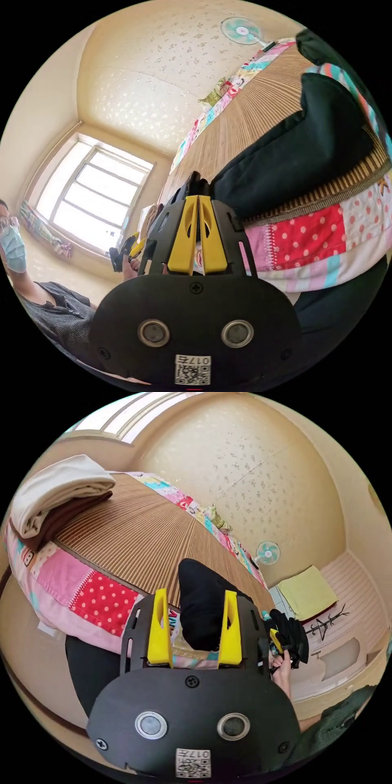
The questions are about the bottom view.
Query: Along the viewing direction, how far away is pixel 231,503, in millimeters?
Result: The camera is 1451 millimeters from pixel 231,503.
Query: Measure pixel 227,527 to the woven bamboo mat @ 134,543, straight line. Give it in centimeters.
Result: 157.6 centimeters or so.
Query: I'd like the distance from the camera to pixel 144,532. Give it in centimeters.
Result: That's 39.9 centimeters.
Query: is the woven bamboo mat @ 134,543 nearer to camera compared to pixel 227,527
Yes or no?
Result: yes
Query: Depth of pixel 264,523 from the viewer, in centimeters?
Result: Pixel 264,523 sits about 161.4 centimeters away.
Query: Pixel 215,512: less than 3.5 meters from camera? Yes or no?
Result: yes
